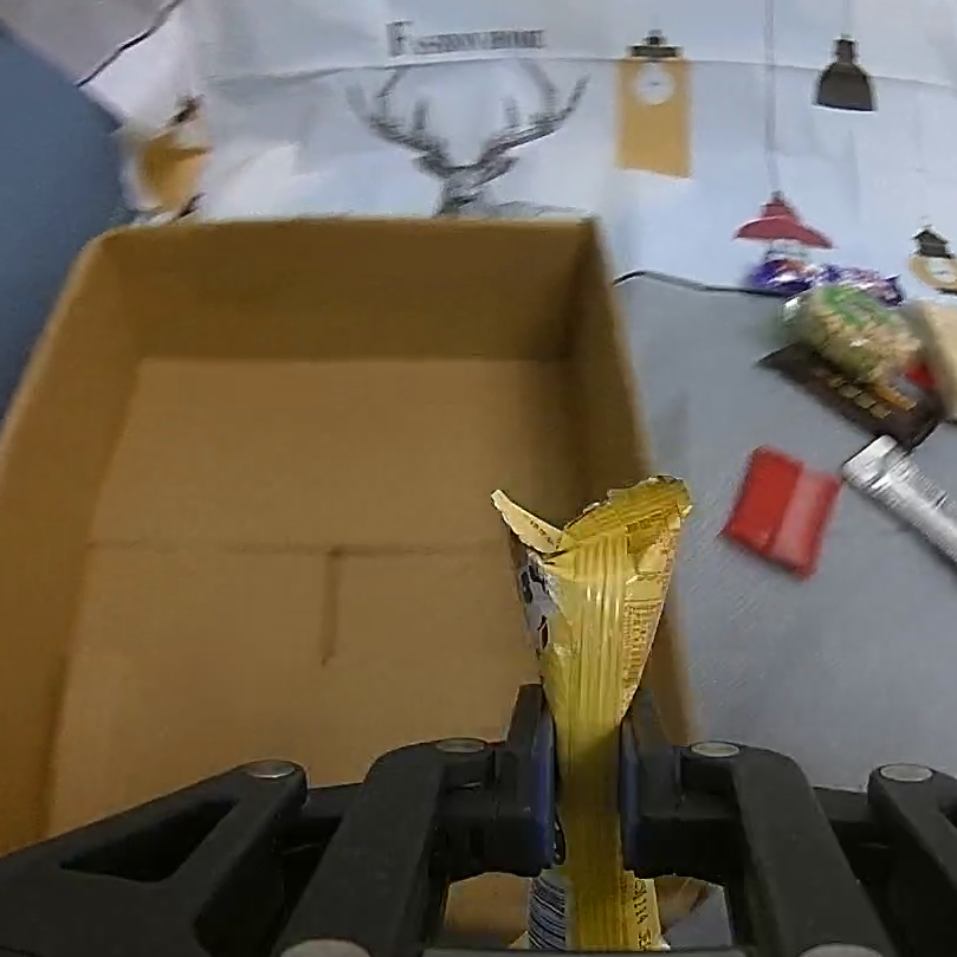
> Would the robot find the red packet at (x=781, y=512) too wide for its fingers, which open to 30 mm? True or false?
True
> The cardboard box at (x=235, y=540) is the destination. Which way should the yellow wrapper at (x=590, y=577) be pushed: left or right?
left
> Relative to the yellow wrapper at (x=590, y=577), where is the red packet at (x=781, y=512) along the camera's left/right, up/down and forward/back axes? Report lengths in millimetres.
109 to the right, 1 up and 364 forward
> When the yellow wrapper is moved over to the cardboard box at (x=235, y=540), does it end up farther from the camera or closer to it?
farther
